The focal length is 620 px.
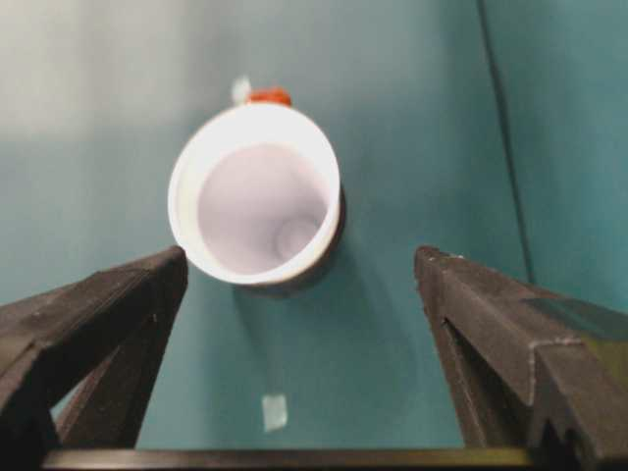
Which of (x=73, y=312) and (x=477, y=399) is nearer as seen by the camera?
(x=73, y=312)

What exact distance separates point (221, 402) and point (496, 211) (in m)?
0.191

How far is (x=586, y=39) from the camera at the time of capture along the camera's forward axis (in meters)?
0.387

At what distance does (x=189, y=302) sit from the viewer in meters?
0.345

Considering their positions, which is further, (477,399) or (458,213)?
(458,213)

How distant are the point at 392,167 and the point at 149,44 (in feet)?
0.561

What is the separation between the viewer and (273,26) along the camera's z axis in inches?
15.23

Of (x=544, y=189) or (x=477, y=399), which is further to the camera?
(x=544, y=189)

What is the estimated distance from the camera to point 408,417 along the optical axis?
332 mm

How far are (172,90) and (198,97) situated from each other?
1.7 cm

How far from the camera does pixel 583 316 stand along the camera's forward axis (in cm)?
7.6

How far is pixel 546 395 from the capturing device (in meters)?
0.065

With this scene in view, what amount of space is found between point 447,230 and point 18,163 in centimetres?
25.8

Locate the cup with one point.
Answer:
[257,196]

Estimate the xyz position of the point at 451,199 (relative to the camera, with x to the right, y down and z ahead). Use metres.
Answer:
(0.074, -0.038, 0.362)

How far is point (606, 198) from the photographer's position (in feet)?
1.192

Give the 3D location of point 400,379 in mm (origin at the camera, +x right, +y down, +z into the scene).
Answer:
(41, 63, 337)

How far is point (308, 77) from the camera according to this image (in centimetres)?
37.9
